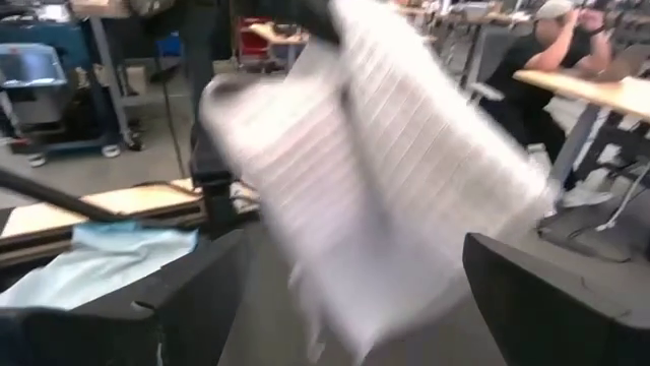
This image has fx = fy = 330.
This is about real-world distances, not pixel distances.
1. The spot at 567,44 and the spot at 602,203: distance? Use a full sentence.
Going straight from the spot at 567,44 to the spot at 602,203 covers 1.11 meters.
2. distance from camera to the spot at 258,318? Use a full sentence.
The distance from the camera to the spot at 258,318 is 0.48 meters.
3. How far into the scene is the spot at 7,237, counting from the camera? Tell me briefly.
The depth of the spot at 7,237 is 0.54 meters.
4. Looking at this photo, what's the depth of the spot at 609,188? Tell me briefly.
The scene depth at the spot at 609,188 is 2.25 meters.
5. Please report the distance between the lens and the spot at 602,203. Tell me briefly.
The depth of the spot at 602,203 is 2.21 meters.
6. How far from the camera would you say the spot at 154,144 is? Use a full sentence.
The spot at 154,144 has a depth from the camera of 2.56 meters.
7. Between the spot at 125,62 and the spot at 609,188, how far is it? Use a full sentence.
As the crow flies, the spot at 609,188 to the spot at 125,62 is 3.57 meters.
